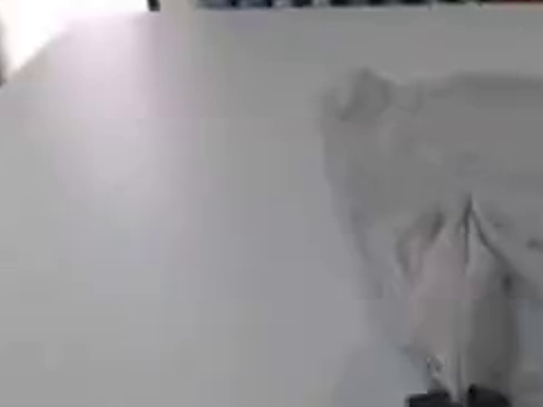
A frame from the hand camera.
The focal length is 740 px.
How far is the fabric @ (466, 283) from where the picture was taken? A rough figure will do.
It's roughly 0.26 m from the lens.
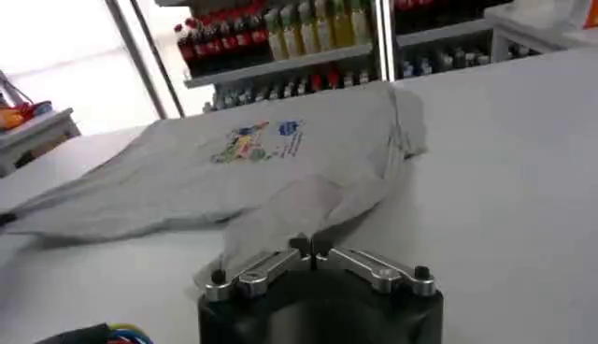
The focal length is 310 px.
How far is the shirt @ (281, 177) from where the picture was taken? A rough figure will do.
It's roughly 0.40 m from the lens.
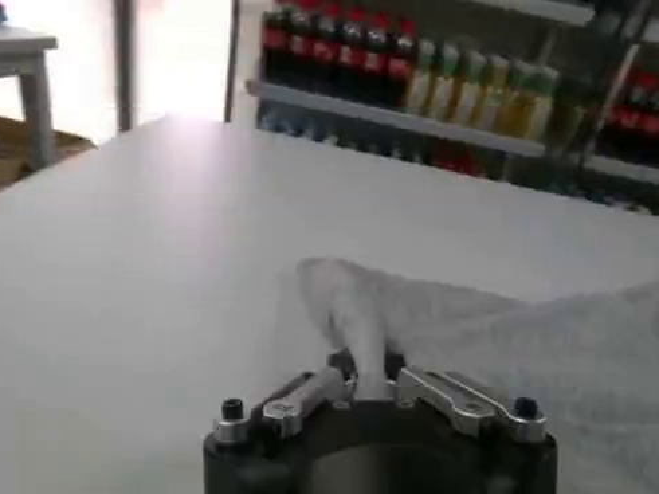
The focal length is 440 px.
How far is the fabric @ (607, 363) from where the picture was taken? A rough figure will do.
It's roughly 0.24 m from the lens.
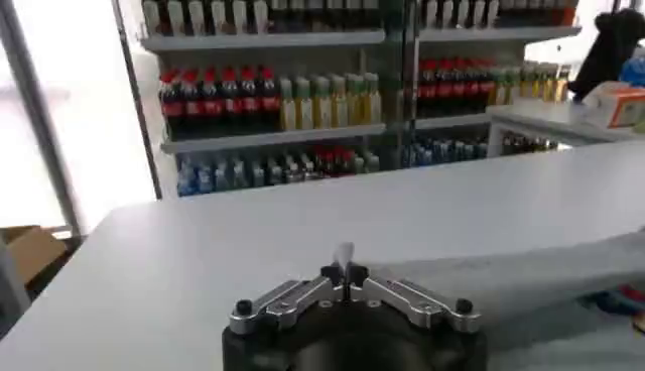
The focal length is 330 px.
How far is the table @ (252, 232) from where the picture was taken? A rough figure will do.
It's roughly 0.44 m from the lens.
